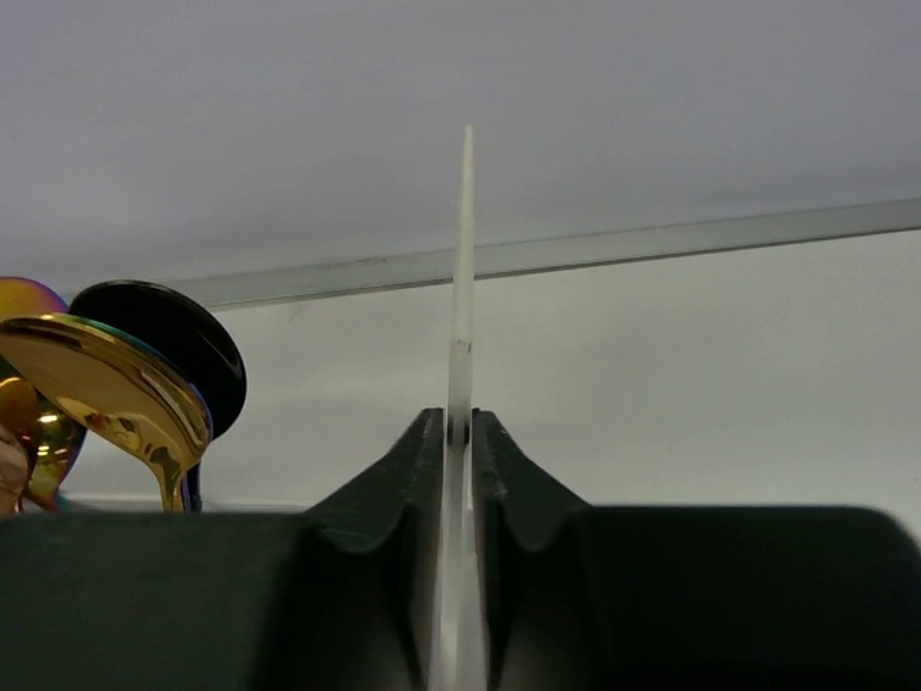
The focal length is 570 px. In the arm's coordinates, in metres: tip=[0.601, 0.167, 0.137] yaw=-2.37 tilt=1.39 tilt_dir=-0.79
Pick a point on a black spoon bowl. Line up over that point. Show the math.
Black spoon bowl: pixel (173, 339)
Where the gripper would land: (475, 532)
Offset right in the image ≈ -0.056 m
Offset up in the image ≈ 0.003 m
Image right, in the arm's axes = (cos(yaw), sin(yaw)) = (cos(-2.37), sin(-2.37)) = (-0.717, -0.697)
Image up, in the arm's axes = (-sin(yaw), cos(yaw)) = (0.697, -0.717)
Move = offset right × image right + offset up × image up = -0.056 × (-0.717, -0.697) + 0.003 × (0.697, -0.717) = (0.042, 0.037) m
Target = tip + move = (0.601, 0.167) + (0.042, 0.037) = (0.643, 0.204) m
Distance to move = √(0.042² + 0.037²) = 0.056 m
Lined up to begin with (within 0.02 m)? 0.056 ≥ 0.02, so no
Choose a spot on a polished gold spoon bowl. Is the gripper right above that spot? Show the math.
Polished gold spoon bowl: pixel (108, 382)
Where the gripper would land: (475, 532)
Offset right in the image ≈ -0.066 m
Offset up in the image ≈ -0.009 m (measured parallel to the ground, though from here the point appears above the landing spot)
Image right, in the arm's axes = (cos(yaw), sin(yaw)) = (cos(-2.37), sin(-2.37)) = (-0.717, -0.697)
Image up, in the arm's axes = (-sin(yaw), cos(yaw)) = (0.697, -0.717)
Move = offset right × image right + offset up × image up = -0.066 × (-0.717, -0.697) + (-0.009) × (0.697, -0.717) = (0.041, 0.052) m
Target = tip + move = (0.601, 0.167) + (0.041, 0.052) = (0.642, 0.219) m
Distance to move = √(0.041² + 0.052²) = 0.066 m
Lined up (within 0.02 m)? 0.066 ≥ 0.02, so no
